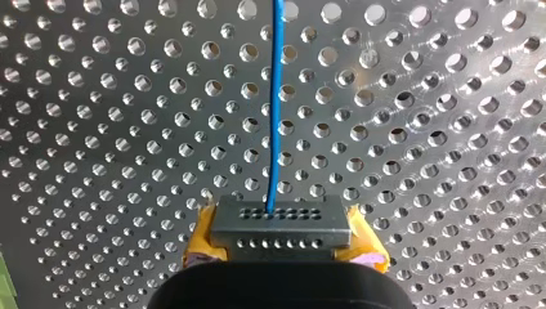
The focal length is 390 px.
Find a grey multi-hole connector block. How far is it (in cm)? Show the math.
Position in the image: (296, 234)
Edges: (211, 227), (349, 227)
Apparent size = 349 - 211 = 138 px
Actual size ~ 4.0 cm
Depth = focal length * actual size / apparent size = 390 * 4.0 / 138 = 11.3 cm
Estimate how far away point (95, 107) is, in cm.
22.6
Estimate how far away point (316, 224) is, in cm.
11.4
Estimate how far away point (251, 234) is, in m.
0.112
